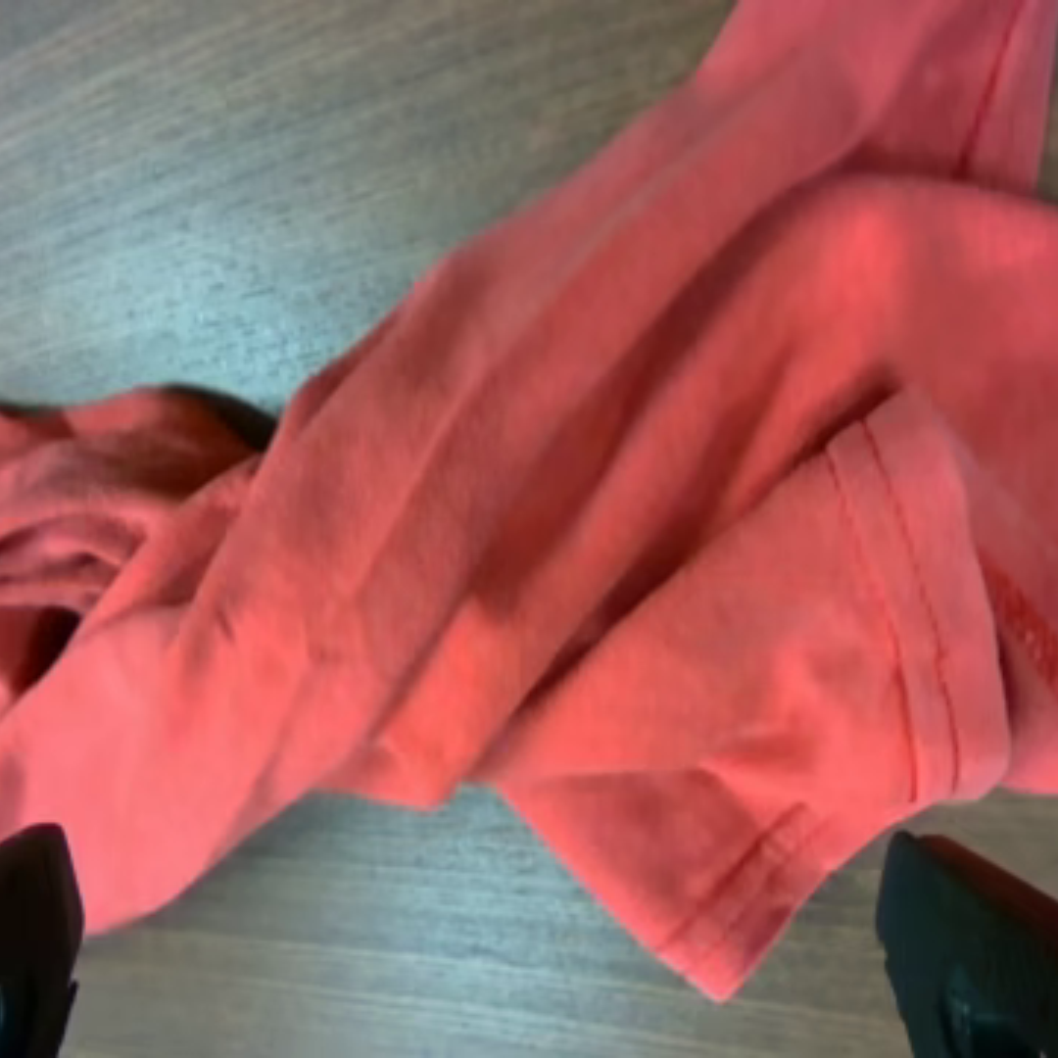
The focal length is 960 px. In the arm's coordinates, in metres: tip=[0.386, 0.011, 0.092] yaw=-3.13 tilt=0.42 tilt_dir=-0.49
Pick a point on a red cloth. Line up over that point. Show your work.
Red cloth: pixel (706, 548)
Going straight down, the gripper lands at: (643, 666)
Error right in the image ≈ 0.008 m
Error up in the image ≈ 0.019 m
Image right, in the arm's axes = (cos(yaw), sin(yaw)) = (cos(-3.13), sin(-3.13)) = (-1.000, -0.012)
Image up, in the arm's axes = (-sin(yaw), cos(yaw)) = (0.012, -1.000)
Move = error right · image right + error up · image up = 0.008 · (-1.000, -0.012) + 0.019 · (0.012, -1.000) = (-0.008, -0.019) m
Goal = tip + move = (0.386, 0.011) + (-0.008, -0.019) = (0.378, -0.008) m
Length of the move = √((-0.008)² + (-0.019)²) = 0.021 m
Lined up already (within 0.02 m)? 0.021 ≥ 0.02, so no
